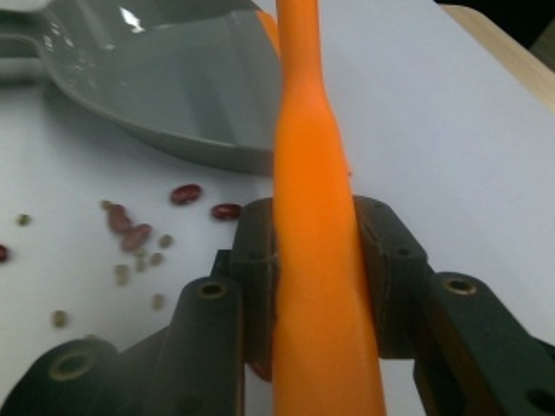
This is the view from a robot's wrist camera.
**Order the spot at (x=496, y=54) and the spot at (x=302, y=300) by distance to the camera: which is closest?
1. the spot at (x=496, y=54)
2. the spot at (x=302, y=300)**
2. the spot at (x=302, y=300)

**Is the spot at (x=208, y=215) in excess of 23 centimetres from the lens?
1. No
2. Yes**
1. No

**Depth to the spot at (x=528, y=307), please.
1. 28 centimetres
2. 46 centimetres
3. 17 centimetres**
3. 17 centimetres

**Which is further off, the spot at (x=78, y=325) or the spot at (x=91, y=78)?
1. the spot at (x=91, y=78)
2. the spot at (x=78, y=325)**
1. the spot at (x=91, y=78)

